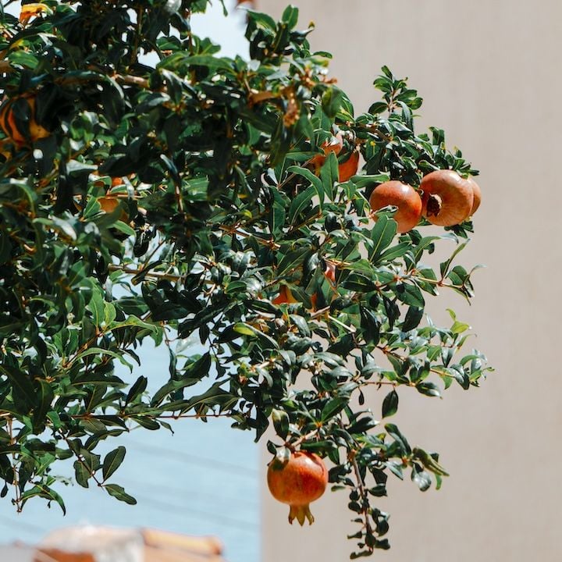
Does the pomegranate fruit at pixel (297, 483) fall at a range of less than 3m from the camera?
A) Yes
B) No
A
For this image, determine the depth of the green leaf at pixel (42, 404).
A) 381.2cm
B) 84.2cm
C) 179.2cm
C
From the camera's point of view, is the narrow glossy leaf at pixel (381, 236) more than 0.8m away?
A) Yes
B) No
A
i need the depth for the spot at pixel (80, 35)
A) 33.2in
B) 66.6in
B
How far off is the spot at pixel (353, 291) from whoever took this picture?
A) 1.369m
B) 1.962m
B
